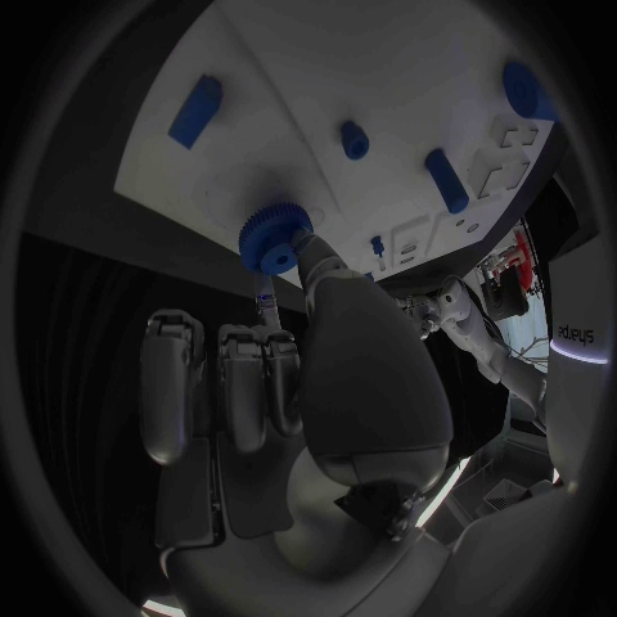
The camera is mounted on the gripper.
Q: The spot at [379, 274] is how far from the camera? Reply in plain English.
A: It's about 12.6 inches away.
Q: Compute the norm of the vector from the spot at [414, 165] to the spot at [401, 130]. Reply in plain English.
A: It comes to 1.2 inches.
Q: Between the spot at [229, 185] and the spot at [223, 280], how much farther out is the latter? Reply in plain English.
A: Estimated 5.2 inches.
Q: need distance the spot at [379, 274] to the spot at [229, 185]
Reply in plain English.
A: 11.6 inches
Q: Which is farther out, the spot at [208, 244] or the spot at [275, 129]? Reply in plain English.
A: Probably the spot at [208, 244].
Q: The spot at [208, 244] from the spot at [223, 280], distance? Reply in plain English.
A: Somewhere around 3.3 inches.
